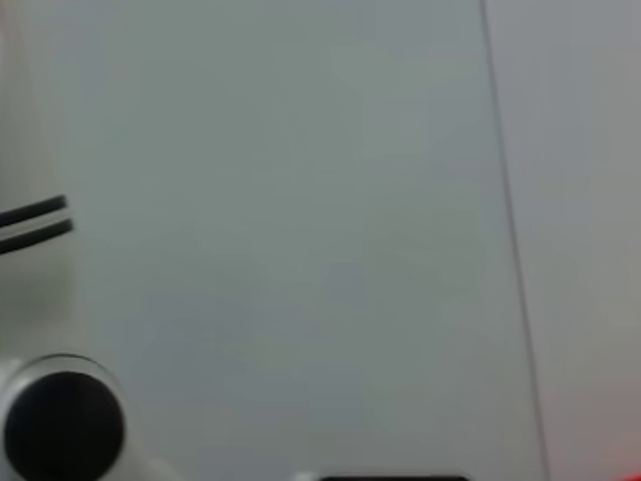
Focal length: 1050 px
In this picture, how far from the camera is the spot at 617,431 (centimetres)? roughly 81.3 cm
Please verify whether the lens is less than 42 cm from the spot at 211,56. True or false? false
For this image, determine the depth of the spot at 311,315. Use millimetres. roughly 809 mm
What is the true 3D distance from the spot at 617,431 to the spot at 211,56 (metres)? roughly 0.426 m
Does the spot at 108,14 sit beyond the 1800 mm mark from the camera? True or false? false
